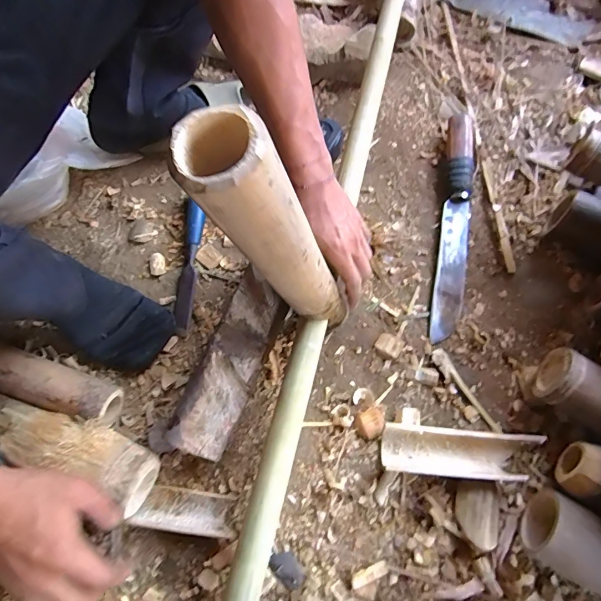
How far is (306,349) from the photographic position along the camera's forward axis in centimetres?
45.9

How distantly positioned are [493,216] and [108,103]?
548 mm

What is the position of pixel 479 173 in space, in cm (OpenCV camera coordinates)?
(26.7, -18.9, 60.6)

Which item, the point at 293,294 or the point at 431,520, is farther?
the point at 431,520

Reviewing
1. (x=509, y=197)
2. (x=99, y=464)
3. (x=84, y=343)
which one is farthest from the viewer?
(x=509, y=197)

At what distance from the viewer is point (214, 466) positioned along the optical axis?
1.596 ft

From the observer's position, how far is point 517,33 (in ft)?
2.197

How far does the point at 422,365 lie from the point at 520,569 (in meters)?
0.240

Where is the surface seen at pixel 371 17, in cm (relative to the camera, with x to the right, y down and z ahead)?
(12.6, -50.4, 72.4)

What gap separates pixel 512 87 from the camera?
25.53 inches

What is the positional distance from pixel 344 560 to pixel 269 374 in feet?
0.739

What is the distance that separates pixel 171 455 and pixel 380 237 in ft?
1.276

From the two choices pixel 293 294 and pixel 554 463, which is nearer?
pixel 293 294

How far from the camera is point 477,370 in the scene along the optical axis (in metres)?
0.522

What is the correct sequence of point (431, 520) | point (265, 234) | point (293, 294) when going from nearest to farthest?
point (265, 234)
point (293, 294)
point (431, 520)

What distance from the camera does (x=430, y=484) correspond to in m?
0.476

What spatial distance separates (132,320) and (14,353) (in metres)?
0.136

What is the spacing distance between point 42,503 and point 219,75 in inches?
26.05

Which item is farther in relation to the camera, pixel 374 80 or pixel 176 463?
pixel 374 80

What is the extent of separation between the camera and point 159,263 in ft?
1.865

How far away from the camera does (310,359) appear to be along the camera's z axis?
17.93 inches

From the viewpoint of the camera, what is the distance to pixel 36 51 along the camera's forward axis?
1.291 feet

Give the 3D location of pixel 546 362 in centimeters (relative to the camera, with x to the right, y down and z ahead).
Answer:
(29.9, 7.6, 49.3)
